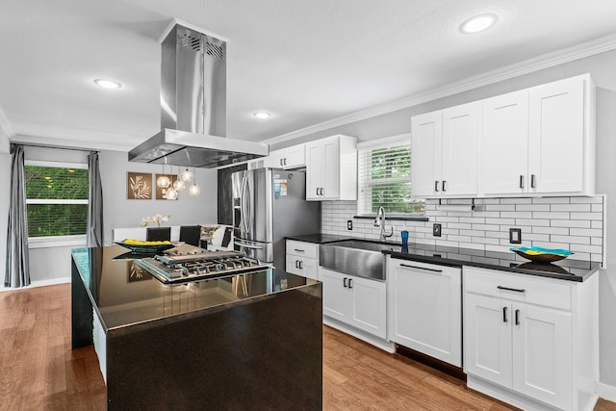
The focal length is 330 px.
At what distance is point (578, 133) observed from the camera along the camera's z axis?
2104 millimetres

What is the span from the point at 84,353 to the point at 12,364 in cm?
51

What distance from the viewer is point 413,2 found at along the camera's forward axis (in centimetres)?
187

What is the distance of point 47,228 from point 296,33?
5366 millimetres

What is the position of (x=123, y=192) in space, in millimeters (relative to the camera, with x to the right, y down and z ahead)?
(-3283, -223, 5828)

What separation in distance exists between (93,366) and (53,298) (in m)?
2.49

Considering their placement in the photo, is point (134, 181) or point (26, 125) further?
point (134, 181)

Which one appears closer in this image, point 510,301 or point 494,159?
point 510,301

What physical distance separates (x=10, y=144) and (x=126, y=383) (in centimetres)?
553

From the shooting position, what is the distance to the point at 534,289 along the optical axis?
2.01 metres

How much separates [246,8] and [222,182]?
5224mm

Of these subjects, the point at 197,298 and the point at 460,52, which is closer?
the point at 197,298

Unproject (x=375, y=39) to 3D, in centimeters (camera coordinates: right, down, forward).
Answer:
(48, -116, 229)

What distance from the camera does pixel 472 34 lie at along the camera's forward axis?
2.20 metres

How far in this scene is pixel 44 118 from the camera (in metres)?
4.32

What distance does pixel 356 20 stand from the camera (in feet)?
6.73

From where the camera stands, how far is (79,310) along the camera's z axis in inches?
120

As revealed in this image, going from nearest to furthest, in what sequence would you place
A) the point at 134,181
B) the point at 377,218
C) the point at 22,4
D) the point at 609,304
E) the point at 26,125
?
1. the point at 22,4
2. the point at 609,304
3. the point at 377,218
4. the point at 26,125
5. the point at 134,181

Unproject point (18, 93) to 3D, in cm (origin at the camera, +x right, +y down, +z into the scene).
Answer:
(-296, -114, 335)

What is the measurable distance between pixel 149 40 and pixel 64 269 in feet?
15.8

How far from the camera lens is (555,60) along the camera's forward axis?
249 centimetres

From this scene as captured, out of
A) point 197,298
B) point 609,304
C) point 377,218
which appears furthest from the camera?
point 377,218

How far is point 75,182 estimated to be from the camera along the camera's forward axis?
5422 millimetres
